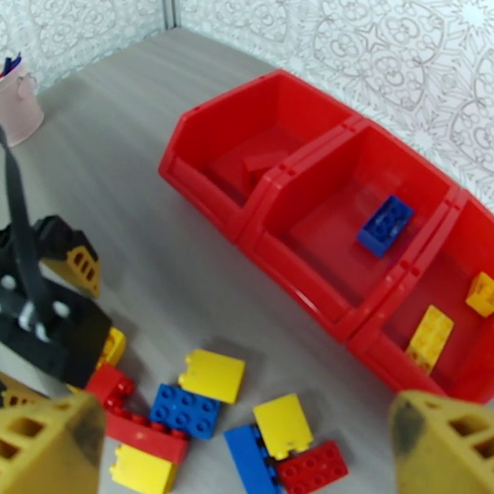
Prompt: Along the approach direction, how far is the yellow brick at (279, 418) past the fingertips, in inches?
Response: 3.1

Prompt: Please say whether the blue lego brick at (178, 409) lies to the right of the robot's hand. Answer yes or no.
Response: No

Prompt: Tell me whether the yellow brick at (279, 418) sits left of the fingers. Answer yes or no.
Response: No

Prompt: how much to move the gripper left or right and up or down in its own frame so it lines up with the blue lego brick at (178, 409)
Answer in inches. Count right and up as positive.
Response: (-2.2, -4.9)

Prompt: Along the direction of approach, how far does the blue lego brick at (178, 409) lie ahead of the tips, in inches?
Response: 3.5

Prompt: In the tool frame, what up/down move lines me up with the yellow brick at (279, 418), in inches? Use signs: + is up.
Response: -4.7

